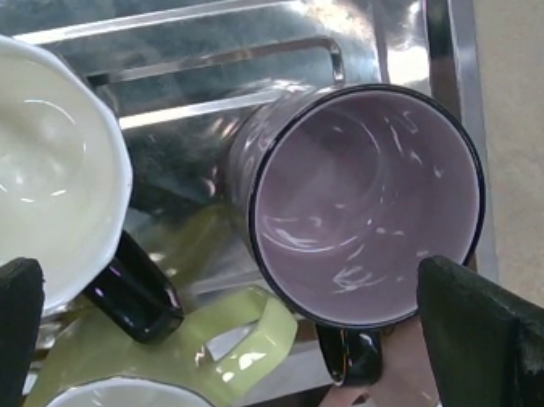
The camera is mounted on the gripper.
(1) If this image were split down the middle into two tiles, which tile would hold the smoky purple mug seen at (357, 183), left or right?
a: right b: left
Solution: a: right
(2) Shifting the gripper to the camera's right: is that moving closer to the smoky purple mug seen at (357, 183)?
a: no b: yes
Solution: b: yes
